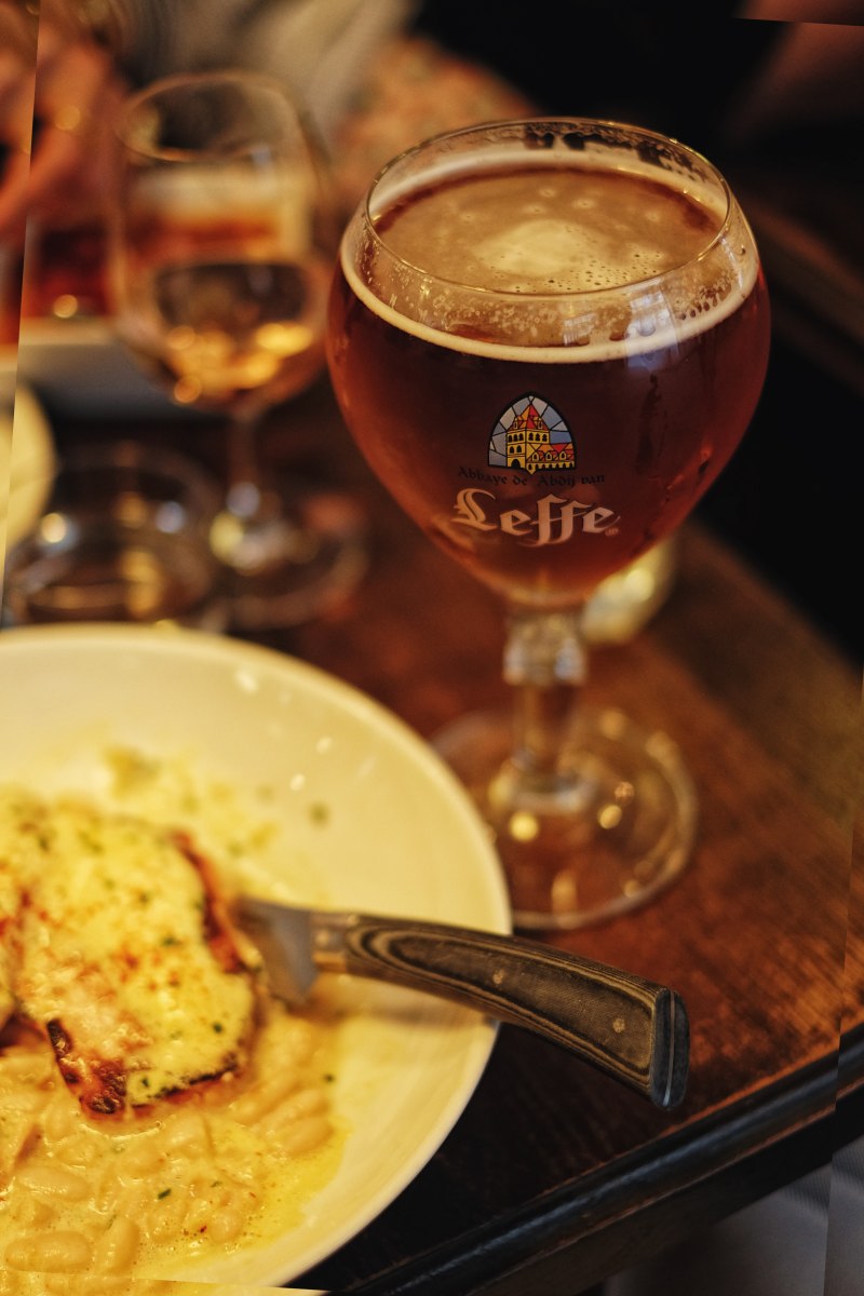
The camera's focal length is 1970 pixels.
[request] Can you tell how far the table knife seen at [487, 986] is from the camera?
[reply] Looks like 442 mm.
